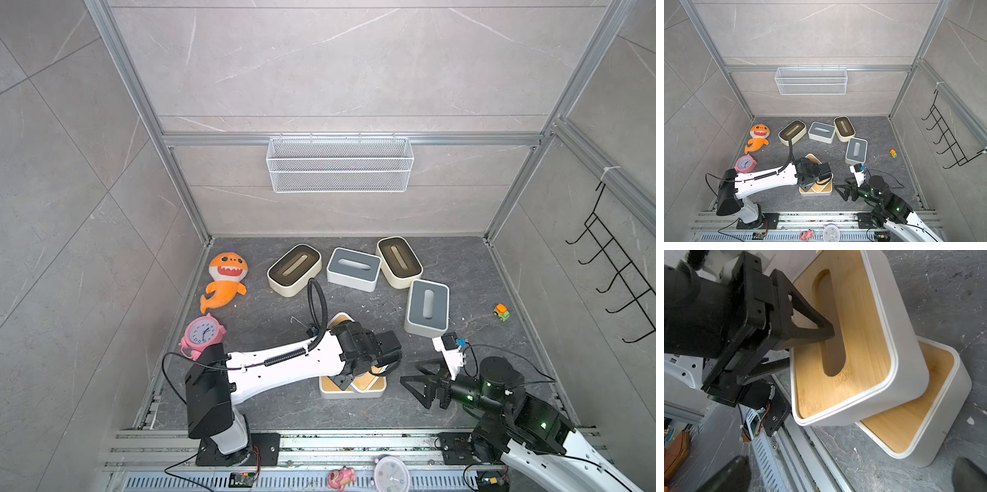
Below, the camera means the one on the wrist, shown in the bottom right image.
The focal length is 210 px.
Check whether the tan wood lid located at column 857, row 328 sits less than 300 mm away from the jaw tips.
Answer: yes
